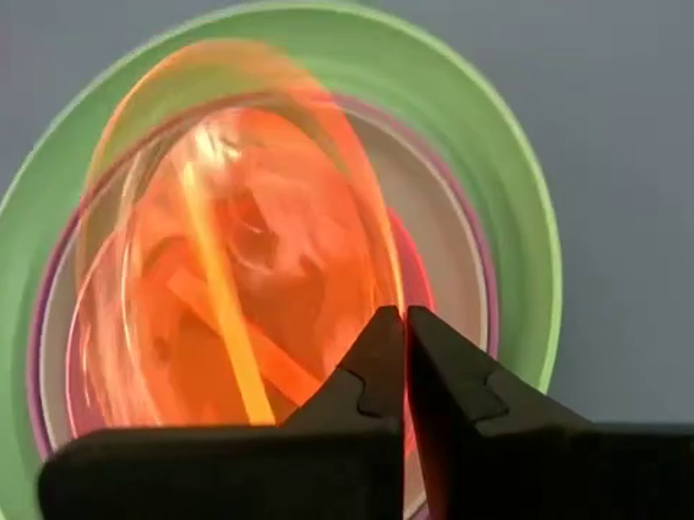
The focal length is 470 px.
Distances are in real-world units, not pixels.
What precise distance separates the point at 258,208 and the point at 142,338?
2.78 inches

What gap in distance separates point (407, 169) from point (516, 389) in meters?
0.137

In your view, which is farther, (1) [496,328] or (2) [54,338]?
(2) [54,338]

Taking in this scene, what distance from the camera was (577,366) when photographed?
178mm

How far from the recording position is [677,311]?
173mm

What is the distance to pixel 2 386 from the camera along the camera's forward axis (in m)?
0.210

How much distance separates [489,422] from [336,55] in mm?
191

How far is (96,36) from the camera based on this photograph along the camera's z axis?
30.7cm

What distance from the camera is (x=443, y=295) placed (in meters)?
0.175

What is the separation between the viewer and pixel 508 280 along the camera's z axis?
163 mm

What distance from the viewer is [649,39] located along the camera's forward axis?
0.669 ft

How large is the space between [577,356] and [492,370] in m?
0.126

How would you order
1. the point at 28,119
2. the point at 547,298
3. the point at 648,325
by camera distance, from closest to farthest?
the point at 547,298 → the point at 648,325 → the point at 28,119

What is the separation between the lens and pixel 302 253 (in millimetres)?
171

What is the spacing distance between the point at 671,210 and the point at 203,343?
190 mm

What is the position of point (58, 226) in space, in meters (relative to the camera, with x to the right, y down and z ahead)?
(-0.142, -0.017, 0.233)

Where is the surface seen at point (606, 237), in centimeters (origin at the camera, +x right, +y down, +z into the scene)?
(10.5, -0.9, 18.7)

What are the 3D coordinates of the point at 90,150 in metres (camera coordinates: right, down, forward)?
(-0.128, -0.054, 0.236)

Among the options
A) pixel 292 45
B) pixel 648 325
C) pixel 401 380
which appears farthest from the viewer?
pixel 292 45

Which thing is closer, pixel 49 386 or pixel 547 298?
pixel 547 298

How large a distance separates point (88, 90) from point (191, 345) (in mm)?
146

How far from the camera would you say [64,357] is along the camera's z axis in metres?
0.207

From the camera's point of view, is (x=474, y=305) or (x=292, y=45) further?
(x=292, y=45)
